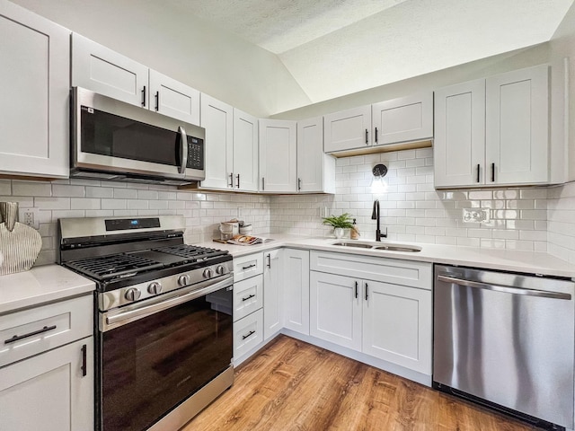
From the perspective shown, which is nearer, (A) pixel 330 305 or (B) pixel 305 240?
(A) pixel 330 305

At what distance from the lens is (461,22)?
2201 millimetres

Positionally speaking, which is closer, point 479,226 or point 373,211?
point 479,226

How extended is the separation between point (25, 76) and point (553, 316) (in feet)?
10.1

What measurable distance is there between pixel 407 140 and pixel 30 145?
2536mm

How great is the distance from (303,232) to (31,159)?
2476mm

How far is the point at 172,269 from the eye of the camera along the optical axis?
4.78 feet

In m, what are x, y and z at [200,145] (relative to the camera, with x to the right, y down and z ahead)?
(-0.69, -0.56, 2.02)

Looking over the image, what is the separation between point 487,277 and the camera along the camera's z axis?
163 cm

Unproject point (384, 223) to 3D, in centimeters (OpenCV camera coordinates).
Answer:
(102, 8, 264)

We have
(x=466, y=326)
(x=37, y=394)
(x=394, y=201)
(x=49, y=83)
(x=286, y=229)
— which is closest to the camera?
(x=37, y=394)

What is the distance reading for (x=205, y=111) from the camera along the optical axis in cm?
216

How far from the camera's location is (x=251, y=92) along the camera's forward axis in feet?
9.84

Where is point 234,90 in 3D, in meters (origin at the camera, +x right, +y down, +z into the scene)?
(-0.58, -1.39, 2.80)

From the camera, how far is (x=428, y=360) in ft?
6.07

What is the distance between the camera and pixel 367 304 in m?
2.09

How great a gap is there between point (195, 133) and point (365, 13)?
1887mm

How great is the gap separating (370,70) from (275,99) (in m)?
1.19

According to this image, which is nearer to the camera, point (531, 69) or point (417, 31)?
point (531, 69)

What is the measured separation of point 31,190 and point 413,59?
3409mm

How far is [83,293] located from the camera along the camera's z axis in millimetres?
1139

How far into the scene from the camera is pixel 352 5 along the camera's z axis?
2.20 meters

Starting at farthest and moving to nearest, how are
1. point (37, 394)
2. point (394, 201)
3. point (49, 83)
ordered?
point (394, 201) → point (49, 83) → point (37, 394)
